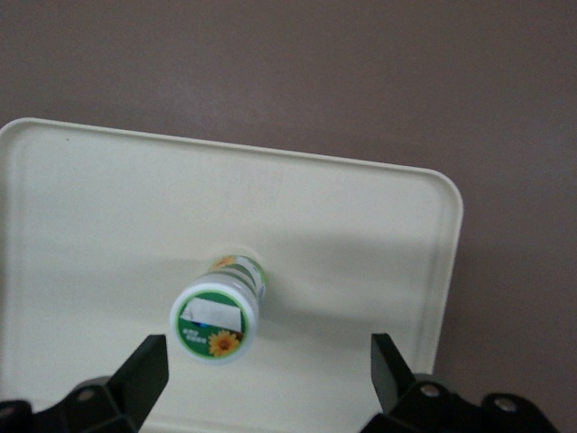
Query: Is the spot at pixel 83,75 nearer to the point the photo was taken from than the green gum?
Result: no
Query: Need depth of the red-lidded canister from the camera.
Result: not in this picture
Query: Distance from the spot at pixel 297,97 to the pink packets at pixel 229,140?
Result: not visible
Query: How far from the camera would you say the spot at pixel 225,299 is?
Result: 0.213 m
